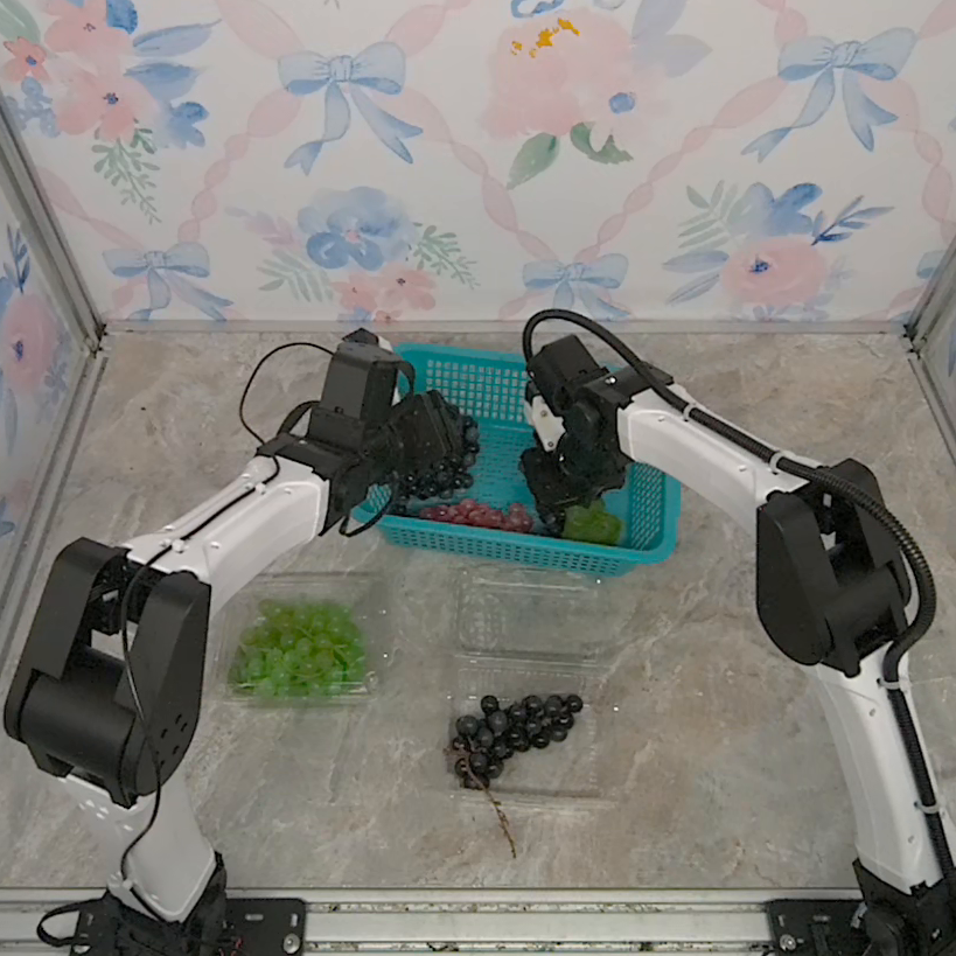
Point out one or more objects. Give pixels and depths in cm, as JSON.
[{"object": "green grape bunch", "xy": [291, 649], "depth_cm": 86.2}, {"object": "dark purple grape bunch", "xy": [482, 742], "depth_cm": 83.0}, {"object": "clear plastic clamshell container", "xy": [290, 640], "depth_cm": 87.1}]
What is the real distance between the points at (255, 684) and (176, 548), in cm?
38.6
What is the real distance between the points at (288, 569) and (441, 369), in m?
0.301
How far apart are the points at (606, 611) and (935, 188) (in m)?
0.675
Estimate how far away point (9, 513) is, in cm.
106.7
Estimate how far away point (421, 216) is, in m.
1.125
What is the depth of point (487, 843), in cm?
81.4
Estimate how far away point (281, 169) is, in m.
1.073
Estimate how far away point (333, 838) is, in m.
0.816
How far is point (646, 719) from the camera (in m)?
0.889
